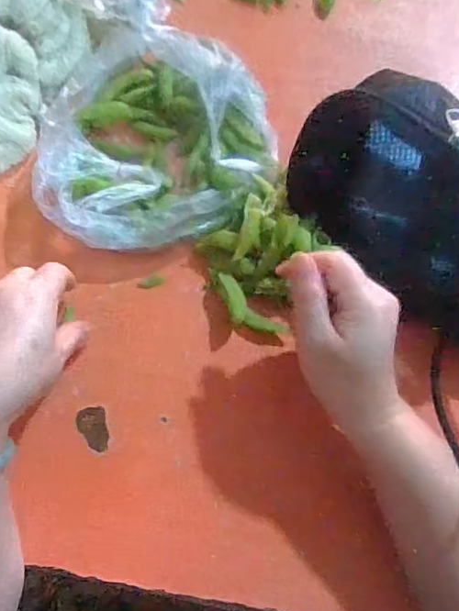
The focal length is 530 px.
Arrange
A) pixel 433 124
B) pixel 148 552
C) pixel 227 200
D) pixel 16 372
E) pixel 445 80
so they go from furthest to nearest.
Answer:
pixel 445 80, pixel 227 200, pixel 433 124, pixel 148 552, pixel 16 372

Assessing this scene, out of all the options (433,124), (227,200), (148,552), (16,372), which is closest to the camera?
(16,372)

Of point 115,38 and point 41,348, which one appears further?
point 115,38

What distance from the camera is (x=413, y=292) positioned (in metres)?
0.429

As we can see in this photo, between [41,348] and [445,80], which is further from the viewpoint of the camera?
[445,80]

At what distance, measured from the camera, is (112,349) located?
410 mm

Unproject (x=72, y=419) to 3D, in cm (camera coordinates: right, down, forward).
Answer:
(-12.0, 8.7, 38.5)

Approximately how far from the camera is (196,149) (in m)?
0.470

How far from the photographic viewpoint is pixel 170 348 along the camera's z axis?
16.41 inches

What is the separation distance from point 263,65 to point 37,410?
0.375 m

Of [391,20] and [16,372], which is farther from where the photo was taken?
[391,20]

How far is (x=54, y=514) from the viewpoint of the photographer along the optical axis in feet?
1.178

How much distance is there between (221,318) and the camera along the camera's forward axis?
42.8 cm

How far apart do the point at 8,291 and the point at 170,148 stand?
216 millimetres

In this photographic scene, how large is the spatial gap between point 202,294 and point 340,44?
280 mm

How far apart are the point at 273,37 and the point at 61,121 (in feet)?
0.754

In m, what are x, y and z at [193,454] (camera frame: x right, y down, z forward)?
(-0.028, 0.114, 0.393)

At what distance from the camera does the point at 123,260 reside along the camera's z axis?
444 millimetres

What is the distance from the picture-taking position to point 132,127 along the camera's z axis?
47.8 cm

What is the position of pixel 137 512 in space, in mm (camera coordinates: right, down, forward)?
(-69, 155, 375)

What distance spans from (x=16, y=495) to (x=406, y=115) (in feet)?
1.274

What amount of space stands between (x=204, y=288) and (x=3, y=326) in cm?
17.5

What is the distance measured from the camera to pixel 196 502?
0.383 metres
